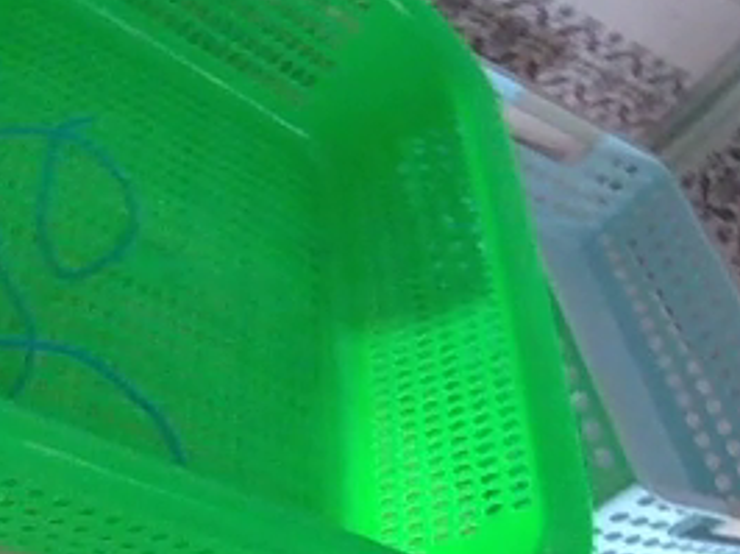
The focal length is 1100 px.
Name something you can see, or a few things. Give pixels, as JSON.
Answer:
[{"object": "blue cable", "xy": [57, 254]}]

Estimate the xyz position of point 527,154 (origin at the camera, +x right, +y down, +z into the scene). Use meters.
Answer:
(0.098, -0.075, 0.686)

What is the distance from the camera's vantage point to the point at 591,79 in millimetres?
816

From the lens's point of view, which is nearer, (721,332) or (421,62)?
(421,62)

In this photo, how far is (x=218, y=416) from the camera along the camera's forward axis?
0.43 m

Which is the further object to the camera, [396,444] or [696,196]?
[696,196]

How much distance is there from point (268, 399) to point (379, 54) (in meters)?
0.21

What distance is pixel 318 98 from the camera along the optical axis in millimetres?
592

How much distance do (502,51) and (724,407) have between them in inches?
11.27

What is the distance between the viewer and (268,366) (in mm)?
465

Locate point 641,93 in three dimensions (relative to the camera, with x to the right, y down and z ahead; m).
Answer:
(0.211, -0.142, 0.854)

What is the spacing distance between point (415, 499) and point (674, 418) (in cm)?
29.4

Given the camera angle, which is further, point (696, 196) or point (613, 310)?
point (696, 196)

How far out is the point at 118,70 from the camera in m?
0.53

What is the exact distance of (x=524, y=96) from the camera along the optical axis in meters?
0.65

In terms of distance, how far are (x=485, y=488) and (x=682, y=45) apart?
531 mm

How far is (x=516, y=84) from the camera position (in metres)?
0.65

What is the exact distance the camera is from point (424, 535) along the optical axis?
0.40 metres
